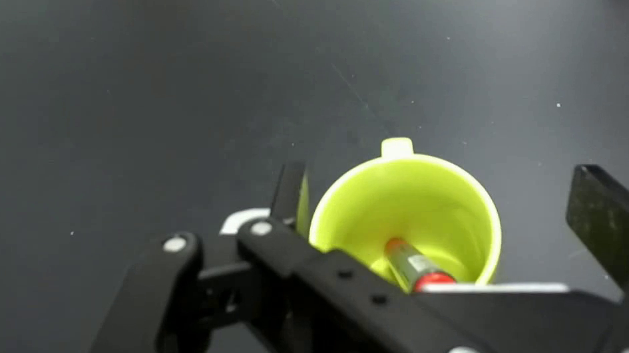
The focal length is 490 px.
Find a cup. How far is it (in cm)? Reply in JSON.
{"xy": [400, 189], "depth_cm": 26.0}
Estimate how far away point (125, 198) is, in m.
0.393
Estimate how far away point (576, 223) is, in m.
0.156
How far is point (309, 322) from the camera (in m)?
0.097
